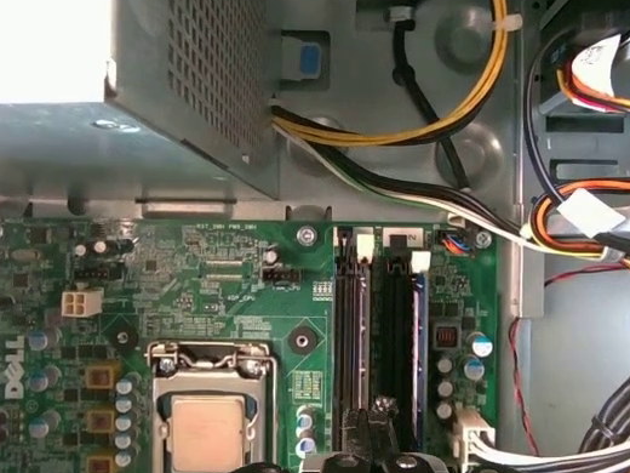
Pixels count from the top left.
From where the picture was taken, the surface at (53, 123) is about 7.1 centimeters away.
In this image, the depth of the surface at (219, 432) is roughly 19.4 centimeters.
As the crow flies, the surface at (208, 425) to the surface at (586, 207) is 15.9 centimeters.
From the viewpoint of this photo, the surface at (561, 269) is 20.5 centimeters away.
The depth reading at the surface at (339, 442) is 18.8 centimeters.
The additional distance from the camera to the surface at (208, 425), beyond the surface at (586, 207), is 7.1 centimeters.
